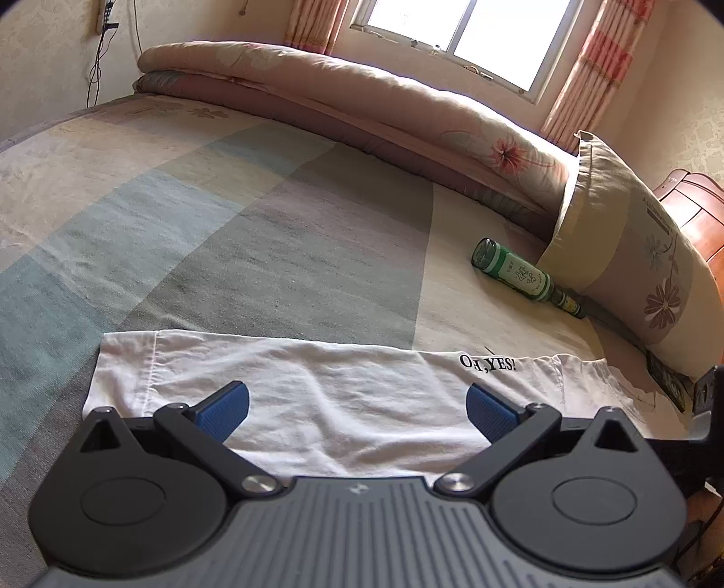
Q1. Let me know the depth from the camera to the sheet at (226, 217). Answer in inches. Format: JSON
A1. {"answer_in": 14.8}

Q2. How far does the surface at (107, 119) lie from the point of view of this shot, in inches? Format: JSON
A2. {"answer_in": 20.2}

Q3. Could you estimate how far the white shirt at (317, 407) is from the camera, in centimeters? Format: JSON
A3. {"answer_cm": 23.9}

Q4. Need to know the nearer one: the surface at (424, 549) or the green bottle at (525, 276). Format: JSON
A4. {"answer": "surface at (424, 549)"}

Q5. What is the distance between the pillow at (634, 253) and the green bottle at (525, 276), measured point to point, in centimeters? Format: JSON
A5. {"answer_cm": 25.7}

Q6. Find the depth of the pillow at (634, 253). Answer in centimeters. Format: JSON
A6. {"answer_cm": 46.2}

